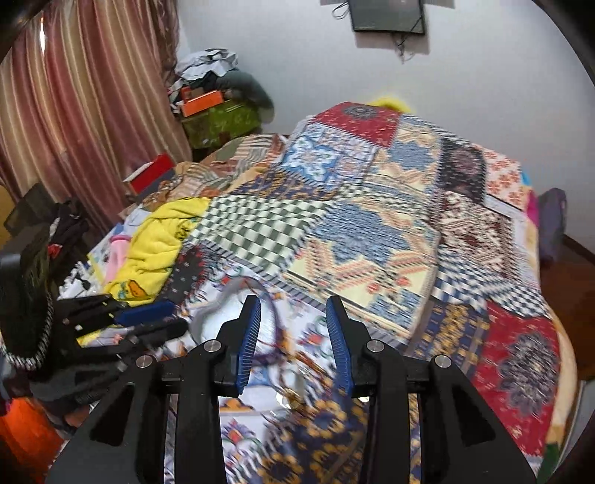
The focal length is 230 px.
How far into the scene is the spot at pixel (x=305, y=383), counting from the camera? 20.4 centimeters.
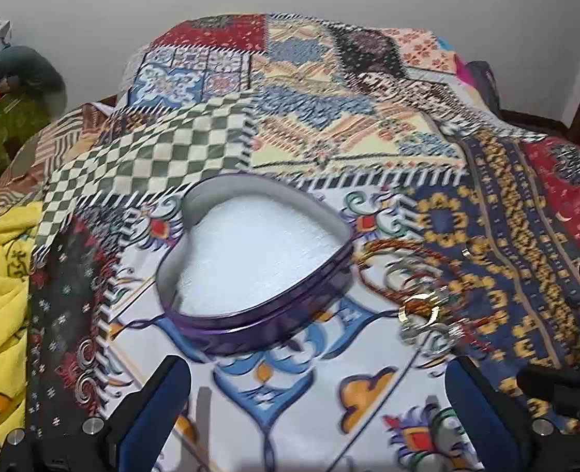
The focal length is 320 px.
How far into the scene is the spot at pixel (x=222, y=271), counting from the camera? 15.9 centimeters.
